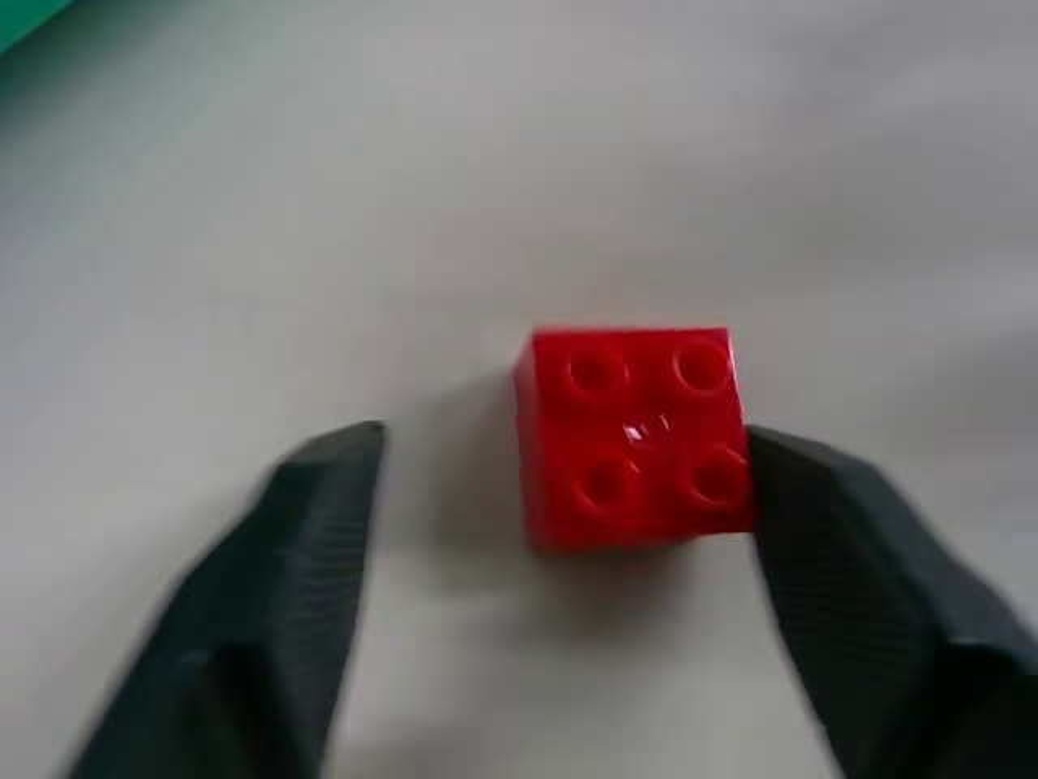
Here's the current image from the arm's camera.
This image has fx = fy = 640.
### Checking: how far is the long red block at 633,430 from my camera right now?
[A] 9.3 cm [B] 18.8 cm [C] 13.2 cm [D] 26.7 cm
A

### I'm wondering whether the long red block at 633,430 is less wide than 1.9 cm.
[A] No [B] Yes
A

